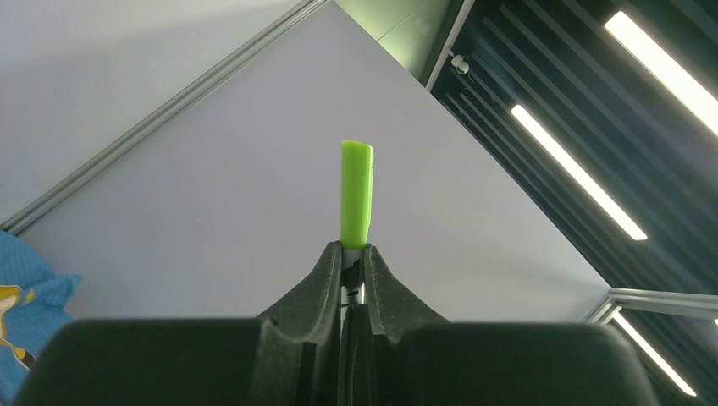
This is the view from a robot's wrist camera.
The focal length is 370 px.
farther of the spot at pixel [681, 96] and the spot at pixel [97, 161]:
the spot at pixel [681, 96]
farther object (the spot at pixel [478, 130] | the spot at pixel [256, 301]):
the spot at pixel [478, 130]
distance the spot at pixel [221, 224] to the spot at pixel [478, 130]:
2.48 meters
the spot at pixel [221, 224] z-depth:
0.84 meters
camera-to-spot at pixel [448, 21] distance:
2.19 meters
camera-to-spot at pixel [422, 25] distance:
2.02 meters
